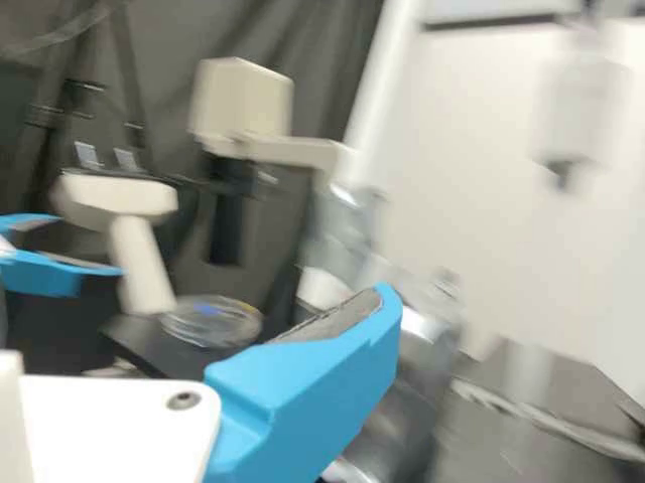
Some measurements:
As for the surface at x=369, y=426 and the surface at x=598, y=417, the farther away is the surface at x=598, y=417.
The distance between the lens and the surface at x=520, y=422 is 41.5cm.
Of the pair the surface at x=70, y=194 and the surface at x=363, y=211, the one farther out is the surface at x=70, y=194.
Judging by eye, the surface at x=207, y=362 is 40.2cm from the camera.
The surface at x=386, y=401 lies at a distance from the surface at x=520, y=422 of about 19.1cm.
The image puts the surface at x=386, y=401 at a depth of 30.0cm.
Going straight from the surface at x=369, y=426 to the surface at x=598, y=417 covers 28.1cm.
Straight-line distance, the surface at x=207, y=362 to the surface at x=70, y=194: 29.4cm.
